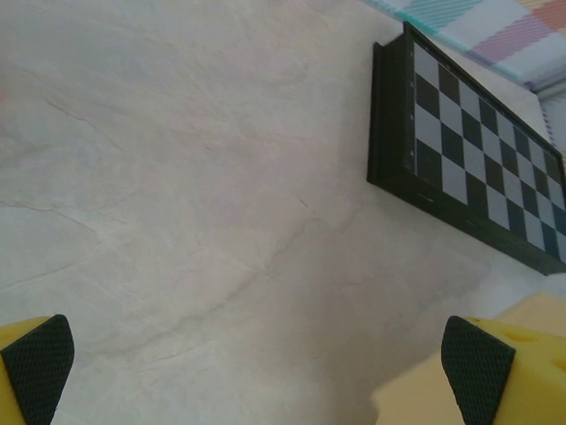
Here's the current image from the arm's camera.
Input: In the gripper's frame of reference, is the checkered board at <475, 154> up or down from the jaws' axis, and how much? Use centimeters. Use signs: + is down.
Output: 6.8
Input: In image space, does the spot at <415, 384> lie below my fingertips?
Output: yes
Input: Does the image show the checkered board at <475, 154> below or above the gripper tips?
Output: above
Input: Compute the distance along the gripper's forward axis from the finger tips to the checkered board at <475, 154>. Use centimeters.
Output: 31.7
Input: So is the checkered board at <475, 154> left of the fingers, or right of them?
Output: right
